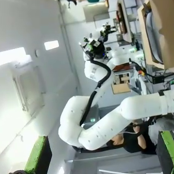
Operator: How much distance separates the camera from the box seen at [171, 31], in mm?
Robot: 556 mm.
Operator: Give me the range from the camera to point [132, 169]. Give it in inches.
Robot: 140.8 in.
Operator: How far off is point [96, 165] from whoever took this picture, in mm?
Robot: 3860 mm.
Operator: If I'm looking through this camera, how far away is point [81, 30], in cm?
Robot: 572.4 cm.
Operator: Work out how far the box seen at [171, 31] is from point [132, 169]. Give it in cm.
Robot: 359.7 cm.
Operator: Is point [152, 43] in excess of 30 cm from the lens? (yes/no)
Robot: Yes.
